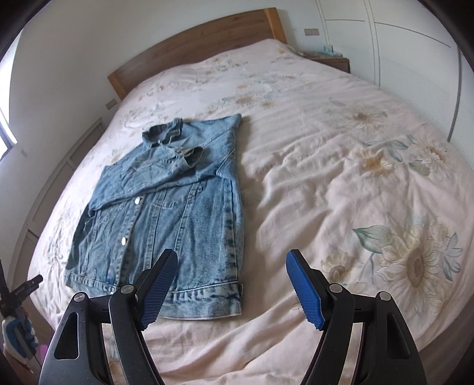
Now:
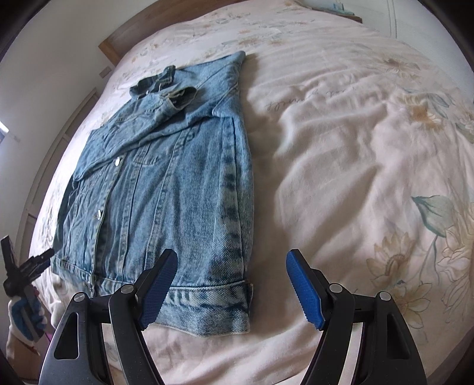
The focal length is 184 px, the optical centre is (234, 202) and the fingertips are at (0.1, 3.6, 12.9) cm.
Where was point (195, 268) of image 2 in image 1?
[206, 276]
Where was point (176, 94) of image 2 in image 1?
[188, 153]
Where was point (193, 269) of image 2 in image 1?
[205, 277]
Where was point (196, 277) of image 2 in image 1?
[207, 281]
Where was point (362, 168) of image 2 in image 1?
[315, 213]
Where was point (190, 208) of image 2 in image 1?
[202, 240]
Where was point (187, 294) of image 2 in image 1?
[201, 291]
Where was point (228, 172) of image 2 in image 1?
[228, 218]
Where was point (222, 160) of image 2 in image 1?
[223, 209]
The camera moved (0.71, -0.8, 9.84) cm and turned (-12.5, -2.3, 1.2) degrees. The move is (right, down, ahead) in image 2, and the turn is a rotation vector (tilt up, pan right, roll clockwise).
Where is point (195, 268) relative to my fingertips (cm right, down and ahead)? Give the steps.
Same point in image 1: (206, 276)
Lens distortion: too large to triangulate
Depth ≈ 14.6 cm
Right of the camera ≈ -3.2 cm
Down from the camera ≈ 5.5 cm
From the fingertips = (right, down, depth) - fingertips = (-3.2, 5.5, 14.6) - (0.1, 3.6, 12.9) = (-3.3, 1.9, 1.7) cm
Between the fingers? no
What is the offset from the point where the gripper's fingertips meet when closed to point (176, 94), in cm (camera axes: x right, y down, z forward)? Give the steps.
Same point in image 1: (188, 153)
Lens distortion: too large to triangulate
Depth ≈ 25.7 cm
Right of the camera ≈ -9.5 cm
Down from the camera ≈ -17.9 cm
From the fingertips = (right, down, depth) - fingertips = (-9.5, -17.9, 25.7) - (0.1, 3.6, 12.9) = (-9.6, -21.5, 12.8) cm
Between the fingers? no
